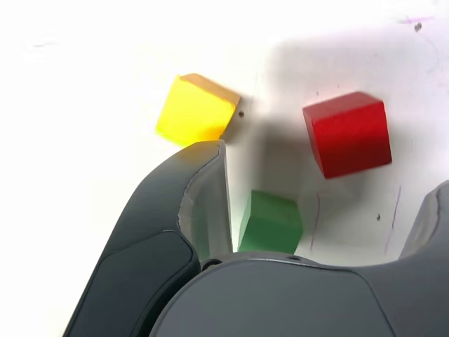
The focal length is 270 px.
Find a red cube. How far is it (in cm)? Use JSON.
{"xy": [347, 134], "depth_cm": 16.1}
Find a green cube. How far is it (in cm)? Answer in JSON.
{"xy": [270, 223], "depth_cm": 19.4}
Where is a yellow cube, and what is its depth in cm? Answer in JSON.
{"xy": [196, 110], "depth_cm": 16.7}
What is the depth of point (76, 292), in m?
0.30
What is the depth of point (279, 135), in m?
0.21
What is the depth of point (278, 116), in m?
0.20
